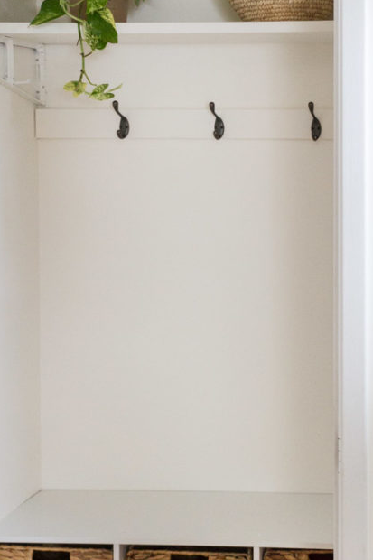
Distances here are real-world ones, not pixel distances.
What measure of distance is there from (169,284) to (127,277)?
0.12 metres

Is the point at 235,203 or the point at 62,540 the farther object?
the point at 235,203

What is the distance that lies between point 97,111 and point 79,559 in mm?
1220

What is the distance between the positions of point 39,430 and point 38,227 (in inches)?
23.1

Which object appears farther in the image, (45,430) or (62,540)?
(45,430)

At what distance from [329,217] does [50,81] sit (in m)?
0.86

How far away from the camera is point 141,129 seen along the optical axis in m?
2.49

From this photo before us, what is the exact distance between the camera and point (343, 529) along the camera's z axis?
1595mm

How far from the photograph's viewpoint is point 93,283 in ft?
8.32

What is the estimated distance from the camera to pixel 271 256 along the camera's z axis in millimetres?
2496

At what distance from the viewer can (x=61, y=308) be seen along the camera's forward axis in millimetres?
2543

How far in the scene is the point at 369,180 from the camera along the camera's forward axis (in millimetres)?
1593

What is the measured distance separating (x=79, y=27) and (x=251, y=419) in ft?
3.79

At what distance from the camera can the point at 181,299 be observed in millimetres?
2517

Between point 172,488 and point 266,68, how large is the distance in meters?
1.21

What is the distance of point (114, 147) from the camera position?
99.3 inches

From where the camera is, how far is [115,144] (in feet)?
8.27

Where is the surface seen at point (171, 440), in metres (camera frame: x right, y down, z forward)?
(-0.04, 0.46, 2.52)

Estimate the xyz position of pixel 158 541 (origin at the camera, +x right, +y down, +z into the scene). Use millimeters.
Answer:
(-64, 601, 2008)

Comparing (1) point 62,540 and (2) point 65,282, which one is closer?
(1) point 62,540

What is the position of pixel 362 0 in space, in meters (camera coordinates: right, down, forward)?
(0.31, -0.49, 1.58)
